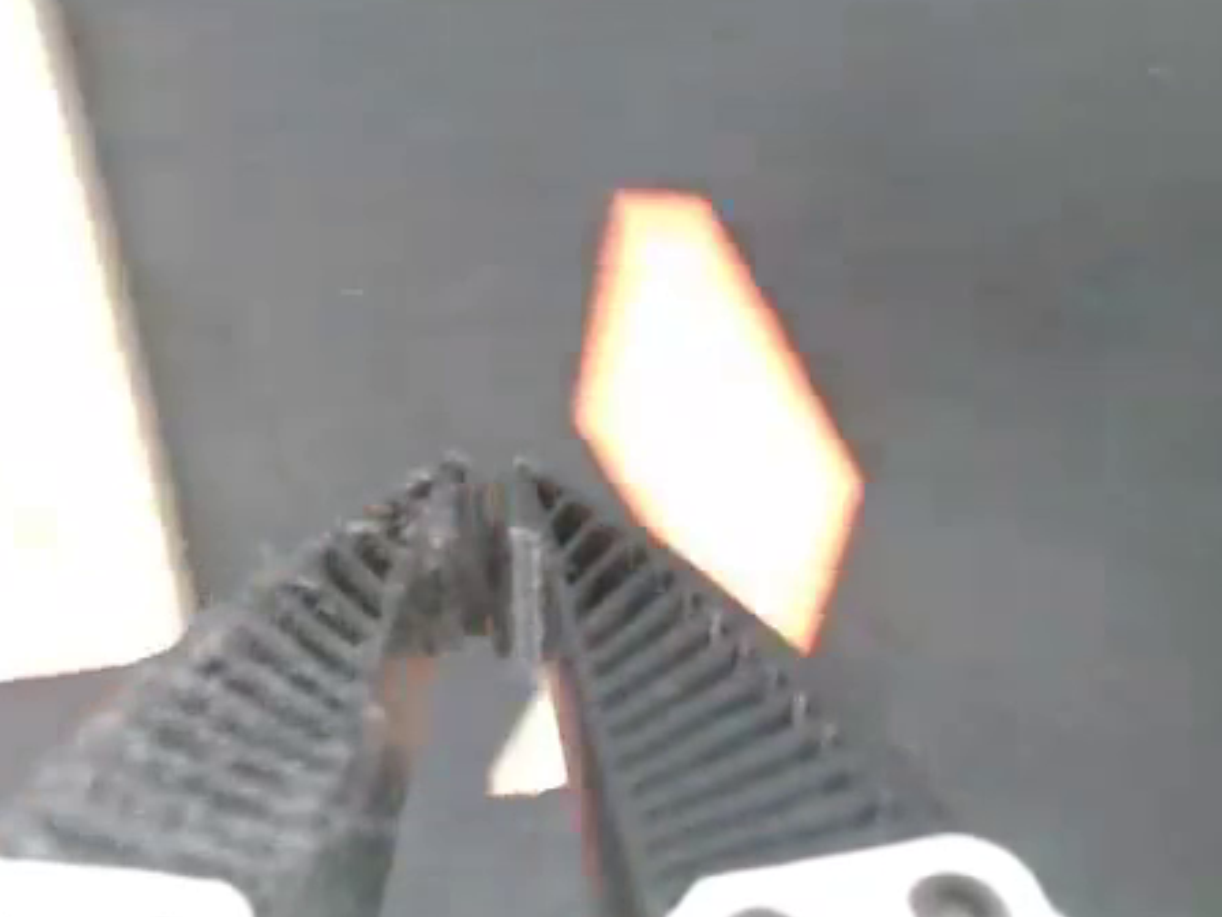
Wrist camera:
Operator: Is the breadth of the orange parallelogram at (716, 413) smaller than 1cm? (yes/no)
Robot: No
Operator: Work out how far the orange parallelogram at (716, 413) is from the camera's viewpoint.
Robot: That's 19cm.
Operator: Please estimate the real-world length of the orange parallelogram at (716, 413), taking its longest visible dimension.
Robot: around 7cm
